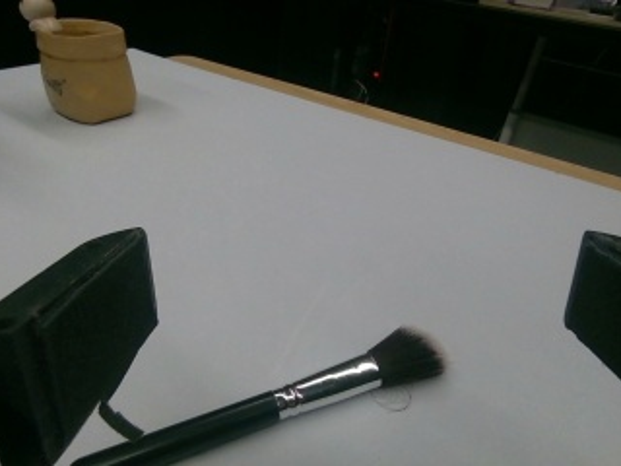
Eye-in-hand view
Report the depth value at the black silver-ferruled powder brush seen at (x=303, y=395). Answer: approx. 167 millimetres
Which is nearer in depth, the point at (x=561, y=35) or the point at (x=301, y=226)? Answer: the point at (x=301, y=226)
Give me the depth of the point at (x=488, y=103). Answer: approx. 1553 millimetres
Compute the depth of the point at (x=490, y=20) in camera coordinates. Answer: approx. 1027 millimetres
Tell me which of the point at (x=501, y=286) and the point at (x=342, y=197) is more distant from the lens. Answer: the point at (x=342, y=197)
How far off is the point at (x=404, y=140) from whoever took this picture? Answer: approx. 419 millimetres
